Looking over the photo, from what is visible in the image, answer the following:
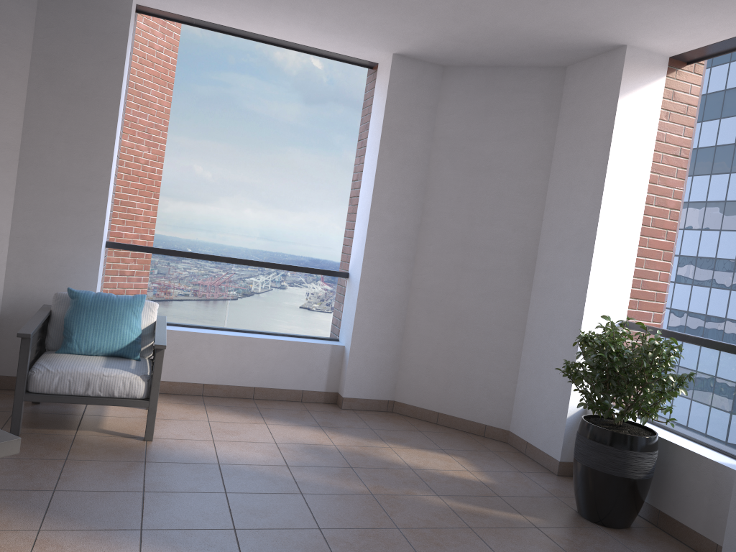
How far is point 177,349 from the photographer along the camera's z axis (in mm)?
4917

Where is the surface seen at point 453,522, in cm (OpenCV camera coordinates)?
(44, 128, 331)

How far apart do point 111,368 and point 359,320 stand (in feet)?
6.63

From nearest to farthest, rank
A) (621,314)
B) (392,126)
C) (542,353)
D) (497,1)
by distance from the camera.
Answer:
(497,1)
(621,314)
(542,353)
(392,126)

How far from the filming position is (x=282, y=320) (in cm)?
535

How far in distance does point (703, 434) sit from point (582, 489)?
0.78 m

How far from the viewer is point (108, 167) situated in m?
4.51

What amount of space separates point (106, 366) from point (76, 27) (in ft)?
7.71

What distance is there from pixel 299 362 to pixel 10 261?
223 centimetres

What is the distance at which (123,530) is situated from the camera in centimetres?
273

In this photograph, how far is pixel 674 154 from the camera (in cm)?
437

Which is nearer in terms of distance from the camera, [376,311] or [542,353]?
[542,353]

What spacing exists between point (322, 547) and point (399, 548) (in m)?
0.37

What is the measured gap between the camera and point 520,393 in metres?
4.85

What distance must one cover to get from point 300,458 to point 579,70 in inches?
131

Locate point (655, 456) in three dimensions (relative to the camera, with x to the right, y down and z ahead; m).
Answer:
(1.59, 0.99, 3.51)

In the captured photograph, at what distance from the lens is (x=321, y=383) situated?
209 inches

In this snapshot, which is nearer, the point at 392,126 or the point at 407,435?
the point at 407,435

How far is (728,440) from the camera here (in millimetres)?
3503

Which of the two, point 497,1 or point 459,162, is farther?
point 459,162

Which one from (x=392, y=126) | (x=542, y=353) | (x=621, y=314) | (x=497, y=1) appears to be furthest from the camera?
(x=392, y=126)

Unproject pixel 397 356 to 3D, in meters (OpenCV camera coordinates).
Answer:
(0.24, 0.68, 5.33)

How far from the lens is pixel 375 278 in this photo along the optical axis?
5.21 m
